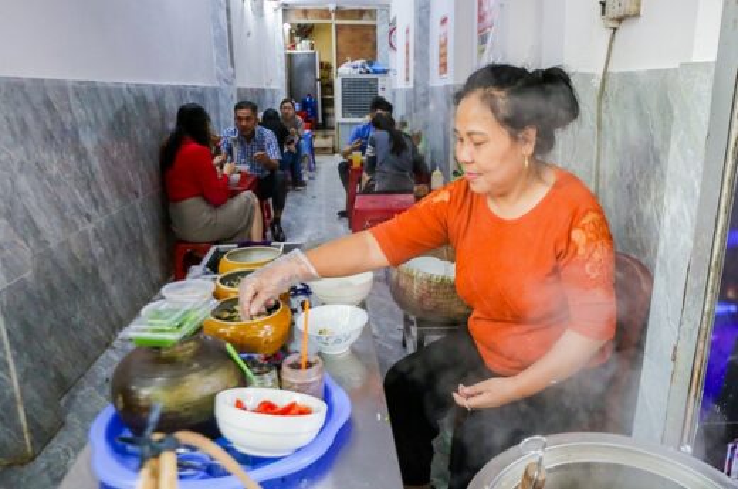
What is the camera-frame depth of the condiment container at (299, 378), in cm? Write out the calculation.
Opposite edges: (315, 354), (315, 397)
True span across the line of sight ≈ 10.7 cm
Span in pixels = 397 - 354 = 43 px
Focal length ≈ 540 px
Depth = focal length · true span / span in pixels = 540 · 10.7 / 43 = 134.4 cm
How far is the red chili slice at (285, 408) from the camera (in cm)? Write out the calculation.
Opposite edges: (273, 411), (299, 411)
True span across the line of sight ≈ 6.0 cm
Span in pixels = 299 - 273 = 26 px
Depth = focal length · true span / span in pixels = 540 · 6.0 / 26 = 124.6 cm
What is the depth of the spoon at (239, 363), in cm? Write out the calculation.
Opposite edges: (226, 343), (255, 385)
True span across the line of sight ≈ 12.7 cm
Span in pixels = √((255 - 226)² + (385 - 343)²) = 51 px
Depth = focal length · true span / span in pixels = 540 · 12.7 / 51 = 134.5 cm
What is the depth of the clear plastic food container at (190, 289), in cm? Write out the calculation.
Opposite edges: (160, 290), (215, 289)
True span across the line of sight ≈ 16.9 cm
Span in pixels = √((215 - 160)² + (290 - 289)²) = 55 px
Depth = focal length · true span / span in pixels = 540 · 16.9 / 55 = 165.9 cm
